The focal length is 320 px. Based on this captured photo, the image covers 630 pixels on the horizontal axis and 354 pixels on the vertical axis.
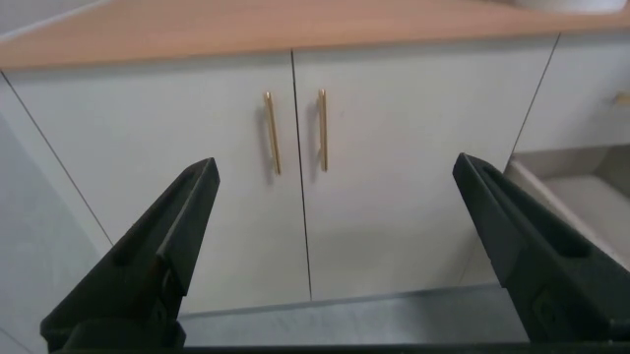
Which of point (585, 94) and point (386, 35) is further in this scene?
point (585, 94)

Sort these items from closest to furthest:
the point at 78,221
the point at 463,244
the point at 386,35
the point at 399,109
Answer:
1. the point at 386,35
2. the point at 399,109
3. the point at 78,221
4. the point at 463,244

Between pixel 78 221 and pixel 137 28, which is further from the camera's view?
pixel 78 221

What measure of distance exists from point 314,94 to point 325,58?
0.055 m

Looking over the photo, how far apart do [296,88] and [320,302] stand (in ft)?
2.234

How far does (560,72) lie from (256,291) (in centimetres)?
74.5

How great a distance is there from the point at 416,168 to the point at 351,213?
0.505 ft

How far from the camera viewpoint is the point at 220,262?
699mm

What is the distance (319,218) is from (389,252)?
20.7 centimetres

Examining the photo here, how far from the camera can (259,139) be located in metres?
0.519

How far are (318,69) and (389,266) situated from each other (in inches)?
20.39

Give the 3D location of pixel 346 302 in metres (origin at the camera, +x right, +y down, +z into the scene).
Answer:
(0.096, 0.356, 0.946)

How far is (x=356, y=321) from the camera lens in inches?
35.66

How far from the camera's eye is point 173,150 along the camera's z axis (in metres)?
0.517

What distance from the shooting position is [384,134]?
0.538 metres

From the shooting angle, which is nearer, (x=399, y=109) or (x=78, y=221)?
(x=399, y=109)

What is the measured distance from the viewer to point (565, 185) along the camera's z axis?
77.9 centimetres

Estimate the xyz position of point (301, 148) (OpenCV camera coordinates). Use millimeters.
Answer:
(-19, -54, 538)

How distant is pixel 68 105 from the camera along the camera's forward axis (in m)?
0.456

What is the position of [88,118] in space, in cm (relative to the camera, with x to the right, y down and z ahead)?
(-33.0, -9.2, 47.0)

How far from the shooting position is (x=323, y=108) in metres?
0.470

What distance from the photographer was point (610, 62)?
50.7cm

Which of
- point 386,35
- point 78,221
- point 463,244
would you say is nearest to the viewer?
point 386,35
